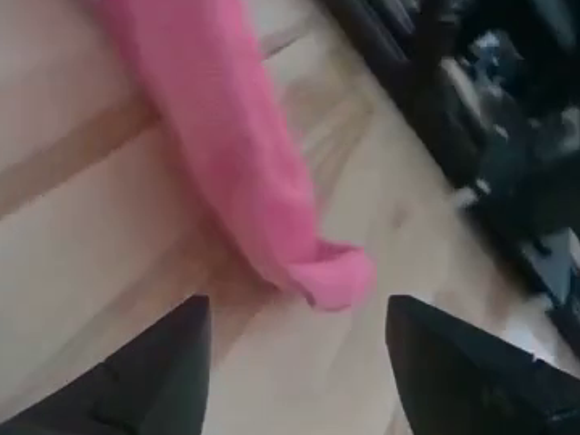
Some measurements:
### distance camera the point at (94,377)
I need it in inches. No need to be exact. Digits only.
3

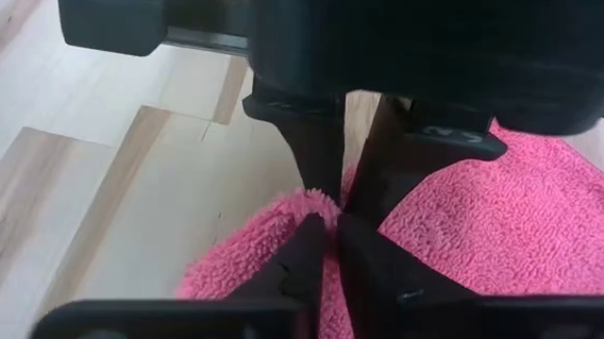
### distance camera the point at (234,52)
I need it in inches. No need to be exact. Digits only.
4

